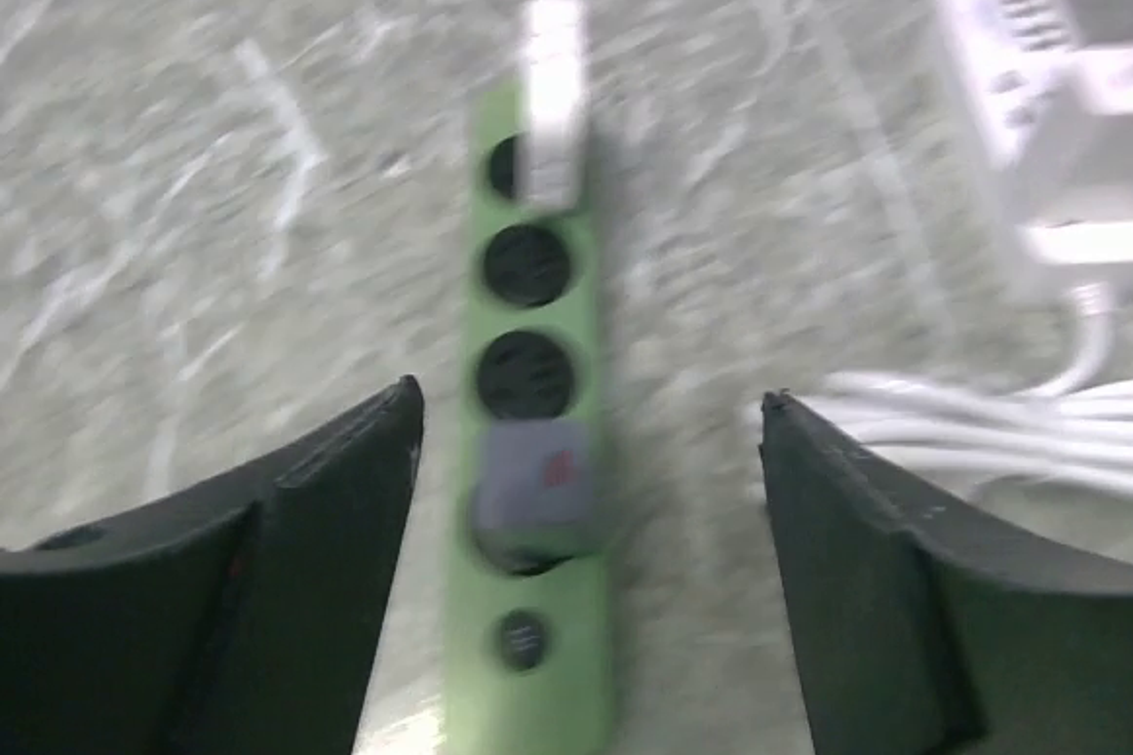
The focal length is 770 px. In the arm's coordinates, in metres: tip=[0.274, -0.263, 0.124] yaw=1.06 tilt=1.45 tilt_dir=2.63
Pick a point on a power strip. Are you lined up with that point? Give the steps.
Power strip: pixel (529, 625)
Going straight down, the gripper lands at: (601, 496)
Gap right in the picture ≈ -0.022 m
Gap up in the picture ≈ -0.025 m
Picture right, in the arm's axes = (cos(yaw), sin(yaw)) = (cos(1.06), sin(1.06)) = (0.489, 0.872)
Picture up, in the arm's axes = (-sin(yaw), cos(yaw)) = (-0.872, 0.489)
Move = gap right * picture right + gap up * picture up = -0.022 * (0.489, 0.872) + (-0.025) * (-0.872, 0.489) = (0.011, -0.031) m
Target = tip + move = (0.274, -0.263) + (0.011, -0.031) = (0.285, -0.294) m
Length of the move = sqrt(0.011^2 + (-0.031)^2) = 0.033 m
Lined up (within 0.02 m)? 0.033 >= 0.02, so no
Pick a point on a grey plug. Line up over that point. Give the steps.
Grey plug: pixel (531, 488)
Going straight down, the gripper lands at: (601, 496)
Gap right in the picture ≈ -0.017 m
Gap up in the picture ≈ 0.001 m
Picture right, in the arm's axes = (cos(yaw), sin(yaw)) = (cos(1.06), sin(1.06)) = (0.489, 0.872)
Picture up, in the arm's axes = (-sin(yaw), cos(yaw)) = (-0.872, 0.489)
Move = gap right * picture right + gap up * picture up = -0.017 * (0.489, 0.872) + 0.001 * (-0.872, 0.489) = (-0.009, -0.014) m
Target = tip + move = (0.274, -0.263) + (-0.009, -0.014) = (0.265, -0.277) m
Length of the move = sqrt((-0.009)^2 + (-0.014)^2) = 0.017 m
Lined up already (within 0.02 m)? 0.017 < 0.02, so yes
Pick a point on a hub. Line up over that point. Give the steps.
Hub: pixel (1063, 116)
Going straight down, the gripper lands at: (601, 496)
Gap right in the picture ≈ 0.144 m
Gap up in the picture ≈ 0.119 m
Picture right, in the arm's axes = (cos(yaw), sin(yaw)) = (cos(1.06), sin(1.06)) = (0.489, 0.872)
Picture up, in the arm's axes = (-sin(yaw), cos(yaw)) = (-0.872, 0.489)
Move = gap right * picture right + gap up * picture up = 0.144 * (0.489, 0.872) + 0.119 * (-0.872, 0.489) = (-0.033, 0.184) m
Target = tip + move = (0.274, -0.263) + (-0.033, 0.184) = (0.241, -0.079) m
Length of the move = sqrt((-0.033)^2 + 0.184^2) = 0.187 m
Lined up already (within 0.02 m)? 0.187 >= 0.02, so no
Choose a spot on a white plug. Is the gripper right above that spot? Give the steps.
White plug: pixel (556, 98)
Going straight down, the gripper lands at: (601, 496)
Gap right in the picture ≈ -0.016 m
Gap up in the picture ≈ 0.116 m
Picture right, in the arm's axes = (cos(yaw), sin(yaw)) = (cos(1.06), sin(1.06)) = (0.489, 0.872)
Picture up, in the arm's axes = (-sin(yaw), cos(yaw)) = (-0.872, 0.489)
Move = gap right * picture right + gap up * picture up = -0.016 * (0.489, 0.872) + 0.116 * (-0.872, 0.489) = (-0.109, 0.043) m
Target = tip + move = (0.274, -0.263) + (-0.109, 0.043) = (0.165, -0.220) m
Length of the move = sqrt((-0.109)^2 + 0.043^2) = 0.117 m
Lined up (within 0.02 m)? 0.117 >= 0.02, so no
